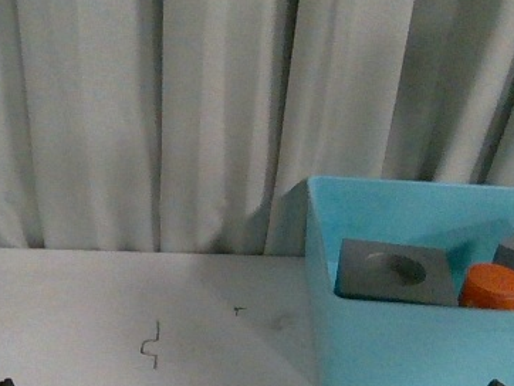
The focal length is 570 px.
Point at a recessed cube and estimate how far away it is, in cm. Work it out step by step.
Pixel: (376, 270)
Edges: (339, 267), (450, 277)
Apparent size = √((450 - 339)² + (277 - 267)²) = 111 px
True size ≈ 9.1 cm
Distance = focal length · true size / apparent size = 570 · 9.1 / 111 = 46.7 cm
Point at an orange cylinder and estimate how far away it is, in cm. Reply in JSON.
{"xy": [493, 287], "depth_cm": 46.1}
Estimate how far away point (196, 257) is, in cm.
66.1
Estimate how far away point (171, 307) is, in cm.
57.7
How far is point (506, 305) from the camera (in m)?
0.455
